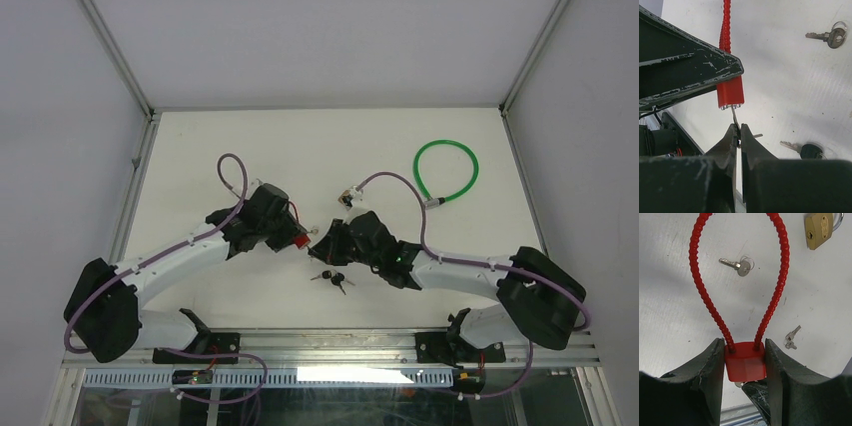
The distance between the lens and point 721,193 is 4.8 cm.
Measured from the camera, point 715,33 sits behind point 661,91 by 20.6 cm.
Point 767,107 has a depth from the camera of 24.0 cm.
The distance from the camera to point 643,54 is 11.0 cm.
The distance from the camera to point 758,35 comes out to 25.0 cm.
Seen from the camera, point 792,79 lies at a depth of 21.4 cm.
The segment joining point 643,54 and point 767,107 has a length of 16.6 cm.
Point 661,91 lies at a distance from point 758,35 of about 18.1 cm.
